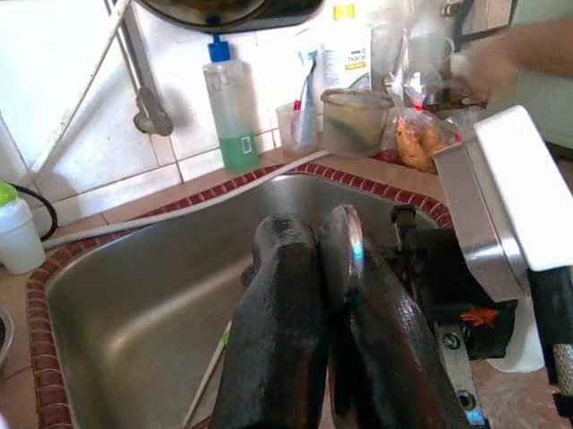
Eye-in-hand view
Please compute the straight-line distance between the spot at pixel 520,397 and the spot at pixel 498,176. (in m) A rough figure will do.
Just about 0.17 metres.
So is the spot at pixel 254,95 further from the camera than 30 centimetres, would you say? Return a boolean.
True
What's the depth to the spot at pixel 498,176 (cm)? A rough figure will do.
10 centimetres.
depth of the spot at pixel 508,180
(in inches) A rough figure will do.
I'd estimate 4 inches.
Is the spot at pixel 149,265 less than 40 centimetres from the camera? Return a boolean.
False
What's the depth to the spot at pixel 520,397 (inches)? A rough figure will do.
I'd estimate 8 inches.
